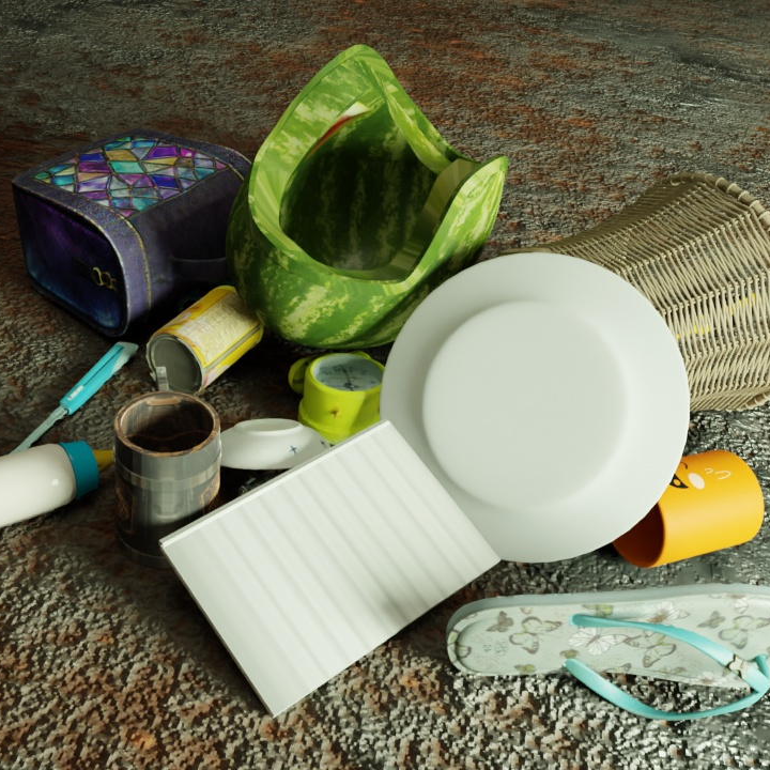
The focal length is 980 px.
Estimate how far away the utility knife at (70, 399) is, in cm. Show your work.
Opposite edges: (22, 450), (131, 342)
Actual span across the line of sight: about 13.4 cm
Apparent span = sqrt((131 - 22)^2 + (450 - 342)^2) = 153 px
Distance = focal length * actual span / apparent span = 980 * 13.4 / 153 = 85.8 cm
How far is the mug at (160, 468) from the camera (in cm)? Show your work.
Opposite edges: (166, 390), (166, 567)
Actual span across the line of sight: about 13.3 cm
Apparent span = 567 - 390 = 177 px
Distance = focal length * actual span / apparent span = 980 * 13.3 / 177 = 73.6 cm
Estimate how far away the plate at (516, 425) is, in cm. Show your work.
Opposite edges: (444, 283), (645, 517)
Actual span across the line of sight: about 23.9 cm
Apparent span = sqrt((645 - 444)^2 + (517 - 283)^2) = 308 px
Distance = focal length * actual span / apparent span = 980 * 23.9 / 308 = 76.0 cm
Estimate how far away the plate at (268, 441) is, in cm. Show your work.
Opposite edges: (221, 444), (328, 444)
Actual span across the line of sight: about 8.8 cm
Apparent span = 328 - 221 = 107 px
Distance = focal length * actual span / apparent span = 980 * 8.8 / 107 = 80.6 cm
